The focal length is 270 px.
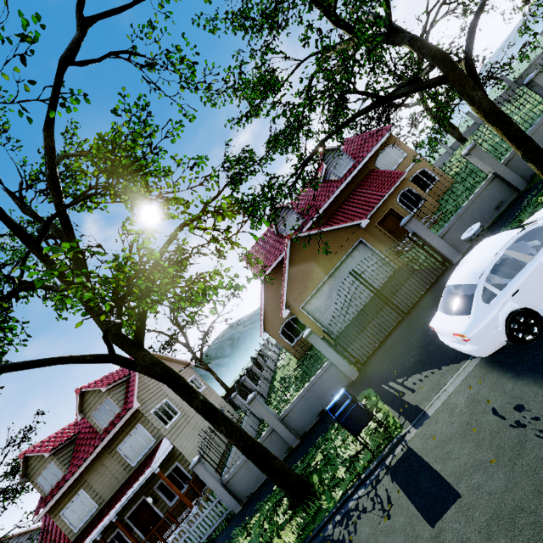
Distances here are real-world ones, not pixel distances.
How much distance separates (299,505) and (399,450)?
3.35 m

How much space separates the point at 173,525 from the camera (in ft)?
48.1

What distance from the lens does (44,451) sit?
51.2 ft

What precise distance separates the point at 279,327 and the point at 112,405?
38.2 feet

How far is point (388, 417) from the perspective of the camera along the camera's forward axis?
7105 mm

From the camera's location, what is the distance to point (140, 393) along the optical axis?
1667cm

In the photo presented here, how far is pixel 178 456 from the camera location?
15.2m

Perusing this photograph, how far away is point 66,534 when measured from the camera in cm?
1544

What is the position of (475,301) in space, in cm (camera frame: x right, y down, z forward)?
(409, 60, 544)

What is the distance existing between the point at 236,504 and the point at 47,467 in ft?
43.2

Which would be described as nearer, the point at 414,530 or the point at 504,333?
the point at 414,530

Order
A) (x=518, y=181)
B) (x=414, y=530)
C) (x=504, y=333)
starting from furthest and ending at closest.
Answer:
(x=518, y=181), (x=504, y=333), (x=414, y=530)

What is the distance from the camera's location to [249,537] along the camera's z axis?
8125mm

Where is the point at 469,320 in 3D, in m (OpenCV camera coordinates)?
(3.96, 0.98, 5.43)

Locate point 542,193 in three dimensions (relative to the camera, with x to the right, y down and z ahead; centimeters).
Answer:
(878, -252, 880)

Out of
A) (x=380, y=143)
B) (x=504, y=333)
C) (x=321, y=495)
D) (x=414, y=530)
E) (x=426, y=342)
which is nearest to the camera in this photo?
(x=414, y=530)

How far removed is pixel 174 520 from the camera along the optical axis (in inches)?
520

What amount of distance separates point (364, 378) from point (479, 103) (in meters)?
9.39

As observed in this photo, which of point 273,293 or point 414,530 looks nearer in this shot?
point 414,530

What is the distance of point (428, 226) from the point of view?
649 inches

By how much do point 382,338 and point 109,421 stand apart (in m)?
15.8

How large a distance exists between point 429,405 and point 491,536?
281 centimetres

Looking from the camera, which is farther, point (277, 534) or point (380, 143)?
point (380, 143)
